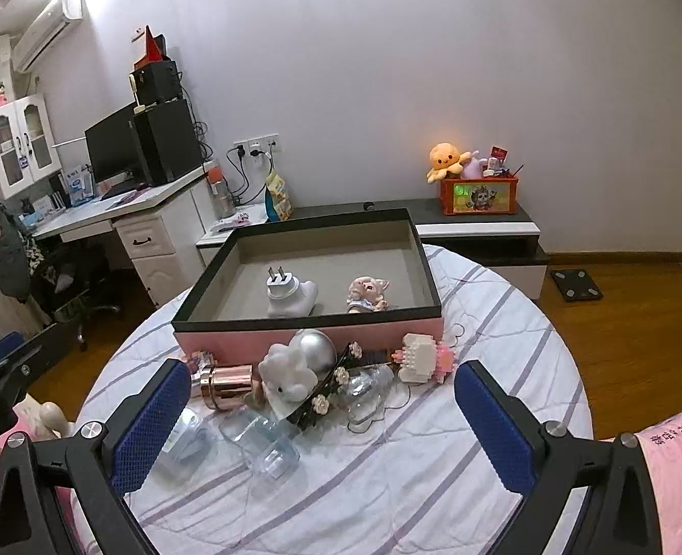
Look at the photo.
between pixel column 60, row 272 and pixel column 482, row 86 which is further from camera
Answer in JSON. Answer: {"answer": "pixel column 60, row 272"}
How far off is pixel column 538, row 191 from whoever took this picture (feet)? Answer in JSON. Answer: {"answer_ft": 4.3}
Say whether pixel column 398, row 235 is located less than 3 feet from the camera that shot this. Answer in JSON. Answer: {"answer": true}
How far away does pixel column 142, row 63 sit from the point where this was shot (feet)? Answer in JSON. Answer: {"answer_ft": 3.2}
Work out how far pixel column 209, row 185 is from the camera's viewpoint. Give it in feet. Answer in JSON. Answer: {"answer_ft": 4.7}
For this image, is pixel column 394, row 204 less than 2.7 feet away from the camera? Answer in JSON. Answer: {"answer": false}
